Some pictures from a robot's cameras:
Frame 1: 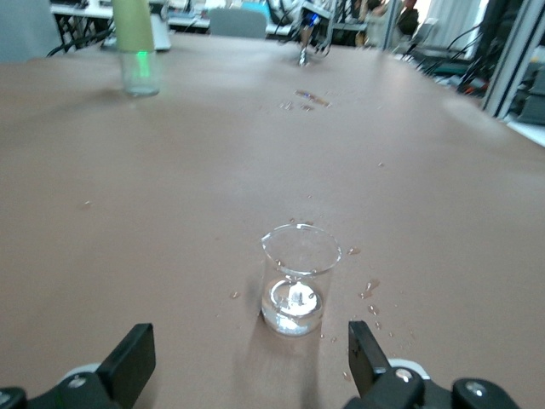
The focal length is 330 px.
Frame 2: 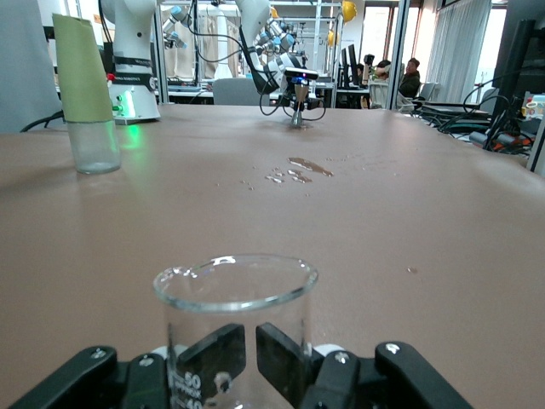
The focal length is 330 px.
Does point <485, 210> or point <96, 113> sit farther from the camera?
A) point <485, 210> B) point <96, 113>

B

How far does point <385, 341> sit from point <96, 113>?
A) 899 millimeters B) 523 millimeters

B

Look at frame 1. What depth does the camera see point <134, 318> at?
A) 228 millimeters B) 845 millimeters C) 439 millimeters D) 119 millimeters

A

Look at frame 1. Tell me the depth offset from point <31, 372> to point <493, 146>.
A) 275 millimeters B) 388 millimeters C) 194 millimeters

B

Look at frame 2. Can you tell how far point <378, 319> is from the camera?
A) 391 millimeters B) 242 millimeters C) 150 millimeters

B

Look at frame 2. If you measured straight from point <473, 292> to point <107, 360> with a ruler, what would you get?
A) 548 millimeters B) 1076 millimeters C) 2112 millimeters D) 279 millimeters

D

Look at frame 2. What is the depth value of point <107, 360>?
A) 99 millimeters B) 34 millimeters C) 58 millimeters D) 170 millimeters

A

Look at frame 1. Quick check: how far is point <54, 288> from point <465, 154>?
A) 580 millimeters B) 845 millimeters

A

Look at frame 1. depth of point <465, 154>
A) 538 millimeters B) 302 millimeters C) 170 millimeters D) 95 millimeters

A

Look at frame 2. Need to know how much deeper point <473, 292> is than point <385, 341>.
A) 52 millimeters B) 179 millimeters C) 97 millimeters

A

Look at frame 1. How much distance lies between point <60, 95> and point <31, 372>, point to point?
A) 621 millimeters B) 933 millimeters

A

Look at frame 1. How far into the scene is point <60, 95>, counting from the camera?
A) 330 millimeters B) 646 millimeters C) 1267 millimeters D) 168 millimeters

B

